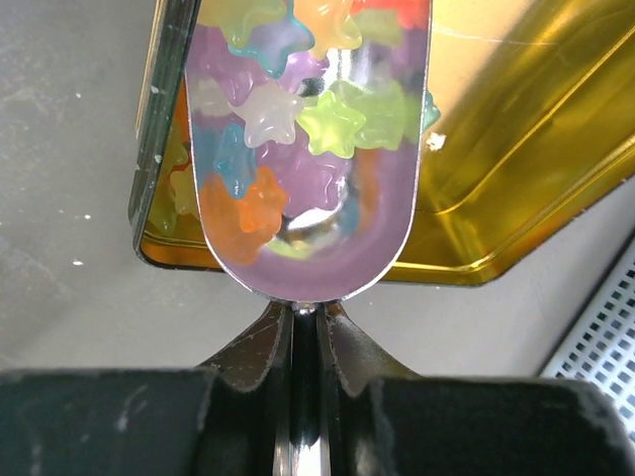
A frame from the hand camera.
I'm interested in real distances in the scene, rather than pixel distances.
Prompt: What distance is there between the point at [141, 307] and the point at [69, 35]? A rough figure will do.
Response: Roughly 11 centimetres.

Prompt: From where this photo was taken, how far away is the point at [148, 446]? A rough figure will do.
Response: Depth: 3 centimetres.

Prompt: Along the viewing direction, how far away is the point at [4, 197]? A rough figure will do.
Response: I'd estimate 14 centimetres.

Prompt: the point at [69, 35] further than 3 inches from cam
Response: Yes

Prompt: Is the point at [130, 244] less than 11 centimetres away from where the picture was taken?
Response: No

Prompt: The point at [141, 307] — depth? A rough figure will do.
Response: That's 18 centimetres.

